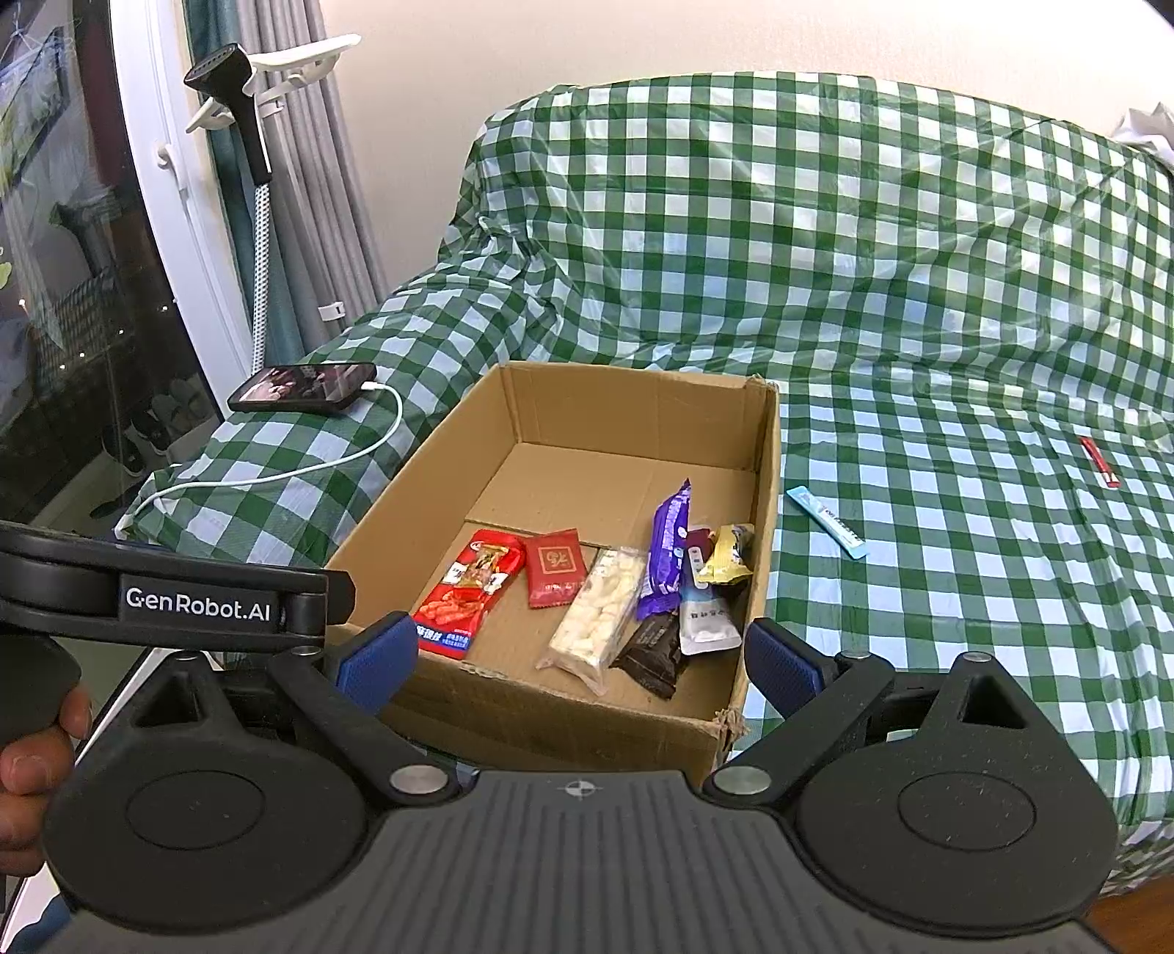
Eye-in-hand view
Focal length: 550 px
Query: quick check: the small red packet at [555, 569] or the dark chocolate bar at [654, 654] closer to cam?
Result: the dark chocolate bar
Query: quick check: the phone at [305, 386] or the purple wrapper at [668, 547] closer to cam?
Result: the purple wrapper
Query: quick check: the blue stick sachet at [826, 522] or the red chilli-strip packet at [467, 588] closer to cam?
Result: the red chilli-strip packet
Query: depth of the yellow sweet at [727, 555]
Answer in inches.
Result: approximately 14.7 in
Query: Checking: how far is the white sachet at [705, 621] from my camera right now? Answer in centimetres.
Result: approximately 36.2 cm
